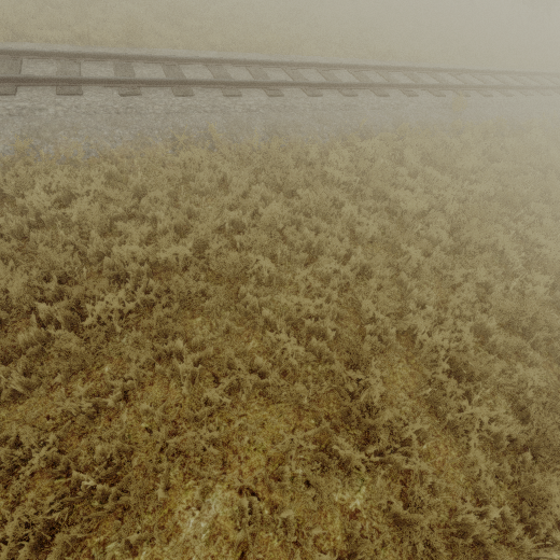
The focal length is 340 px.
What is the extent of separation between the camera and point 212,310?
212 inches

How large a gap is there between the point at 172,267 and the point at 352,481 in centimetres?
405

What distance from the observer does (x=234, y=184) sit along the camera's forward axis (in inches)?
288

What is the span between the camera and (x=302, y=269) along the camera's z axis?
20.0 ft

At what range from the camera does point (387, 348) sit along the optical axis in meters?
5.21

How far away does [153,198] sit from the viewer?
6.54 m

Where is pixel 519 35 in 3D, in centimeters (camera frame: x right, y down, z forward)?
(1750, -1790, 2305)

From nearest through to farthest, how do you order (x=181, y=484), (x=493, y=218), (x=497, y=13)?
(x=181, y=484)
(x=493, y=218)
(x=497, y=13)

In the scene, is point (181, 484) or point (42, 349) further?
point (42, 349)

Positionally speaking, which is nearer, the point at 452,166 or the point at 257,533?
the point at 257,533

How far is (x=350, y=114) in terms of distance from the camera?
964 cm

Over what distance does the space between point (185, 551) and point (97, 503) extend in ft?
3.45

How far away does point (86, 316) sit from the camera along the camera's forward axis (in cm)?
505

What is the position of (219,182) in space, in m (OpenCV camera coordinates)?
(-1.30, -2.15, 7.53)

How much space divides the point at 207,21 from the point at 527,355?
15.2m

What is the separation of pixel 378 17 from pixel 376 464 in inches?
889

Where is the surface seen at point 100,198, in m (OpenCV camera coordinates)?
(-3.19, -1.48, 6.37)

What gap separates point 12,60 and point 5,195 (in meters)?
4.32

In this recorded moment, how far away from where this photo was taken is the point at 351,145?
9.09 metres

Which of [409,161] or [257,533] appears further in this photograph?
[409,161]

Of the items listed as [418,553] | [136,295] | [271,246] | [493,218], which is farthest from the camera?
[493,218]

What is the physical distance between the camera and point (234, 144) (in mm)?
7835

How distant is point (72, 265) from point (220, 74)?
7.09 m
